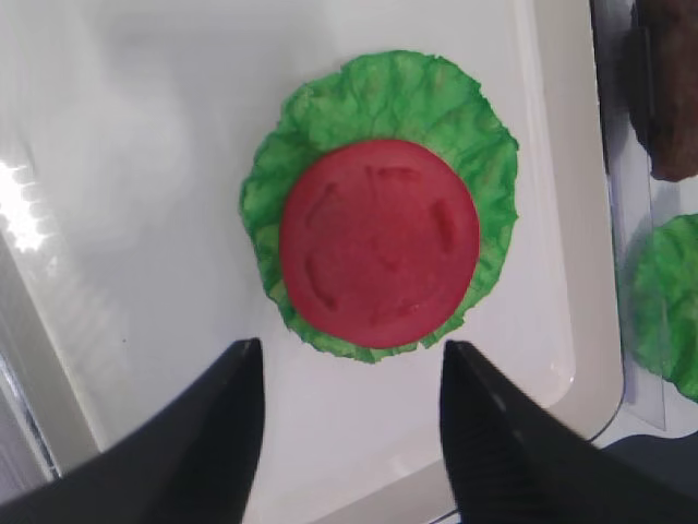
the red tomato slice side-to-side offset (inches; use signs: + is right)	0.4
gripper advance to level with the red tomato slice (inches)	3.2
